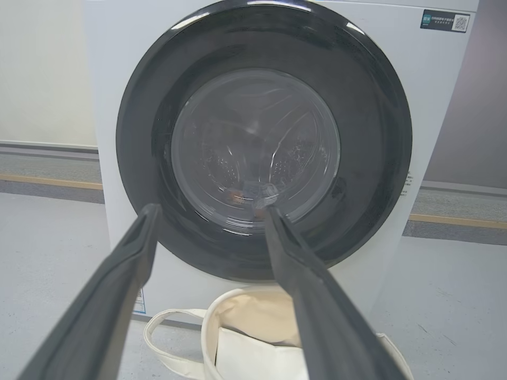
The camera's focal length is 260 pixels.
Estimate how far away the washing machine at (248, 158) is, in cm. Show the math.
Real span ~ 59.0 cm
Edge pixels: (100, 158), (429, 158)
Apparent span = 429 - 100 = 329 px
Distance from the camera = focal length * real span / apparent span = 260 * 59.0 / 329 = 46.6 cm
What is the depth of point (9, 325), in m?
0.653
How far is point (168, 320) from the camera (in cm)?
66.3
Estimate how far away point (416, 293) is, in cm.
82.4
